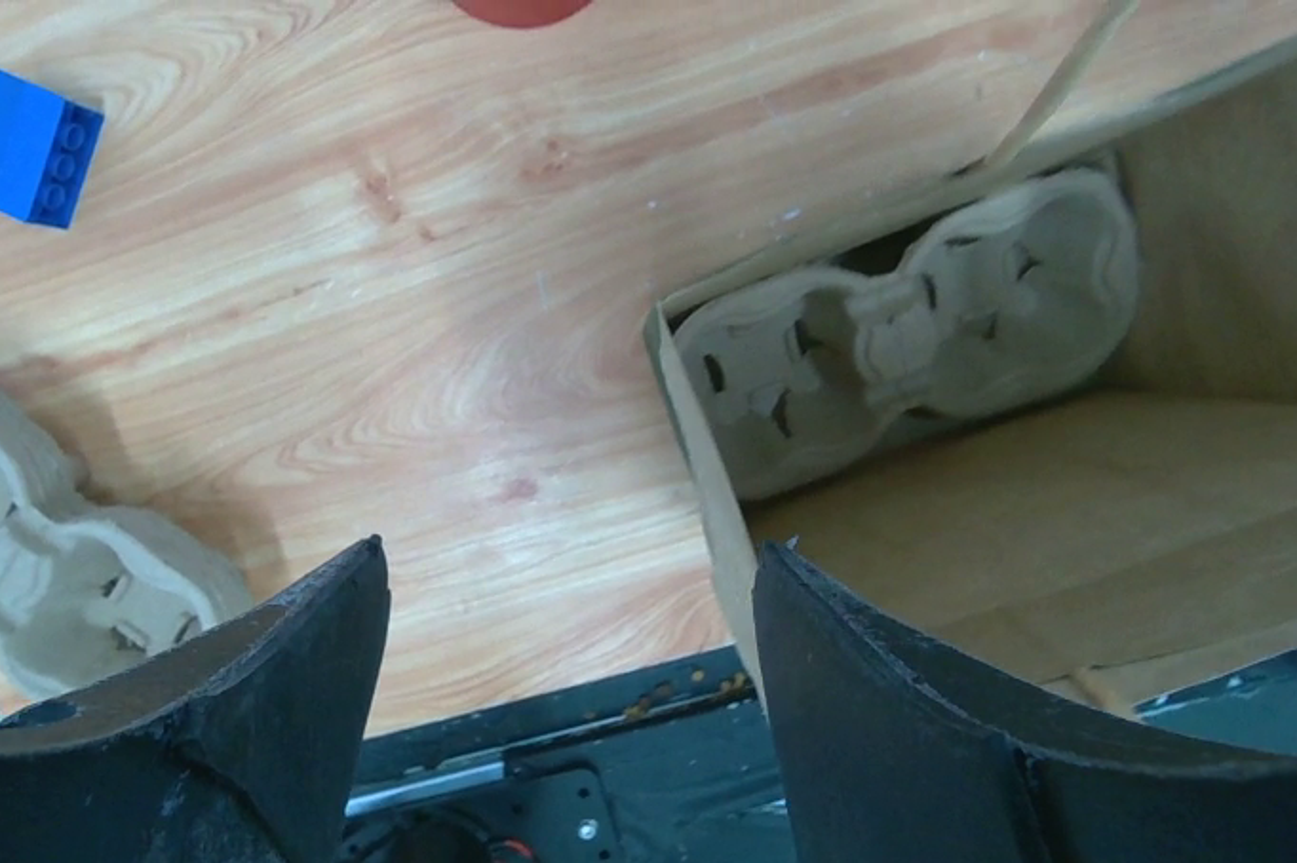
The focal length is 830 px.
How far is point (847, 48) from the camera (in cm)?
39.9
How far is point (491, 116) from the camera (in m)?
0.41
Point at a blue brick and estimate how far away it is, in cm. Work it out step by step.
Position in the image: (27, 156)
Endpoints: (7, 213), (48, 90)
Size in the image = √((48 − 7)² + (213 − 90)²) = 130 px
True size ≈ 6.3 cm
Depth = focal length × true size / size in the image = 830 × 6.3 / 130 = 40.2 cm
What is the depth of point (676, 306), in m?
0.42
